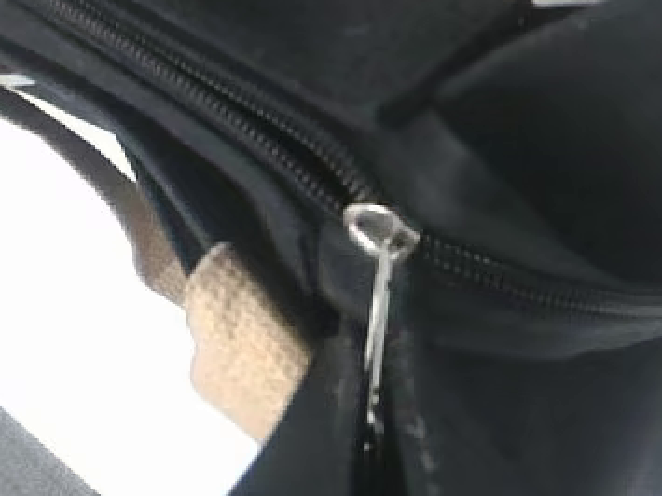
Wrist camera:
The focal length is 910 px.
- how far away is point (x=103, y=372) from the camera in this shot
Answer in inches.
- About 17.5 in.
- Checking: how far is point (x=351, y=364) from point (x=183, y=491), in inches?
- About 13.0 in.
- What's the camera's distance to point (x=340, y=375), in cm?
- About 10.6 cm.
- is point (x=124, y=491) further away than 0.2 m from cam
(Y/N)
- Y.
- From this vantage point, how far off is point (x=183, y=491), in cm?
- About 41.7 cm.
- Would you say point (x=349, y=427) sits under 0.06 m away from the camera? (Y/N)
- N.
